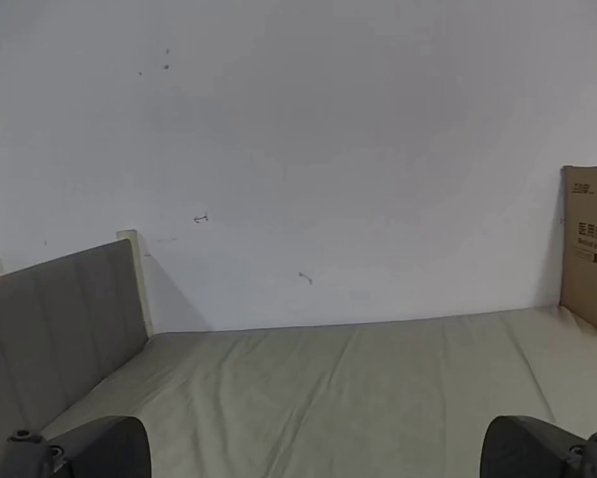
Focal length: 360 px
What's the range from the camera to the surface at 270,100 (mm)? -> about 1093mm
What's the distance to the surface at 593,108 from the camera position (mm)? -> about 953mm
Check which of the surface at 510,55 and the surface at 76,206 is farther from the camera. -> the surface at 76,206
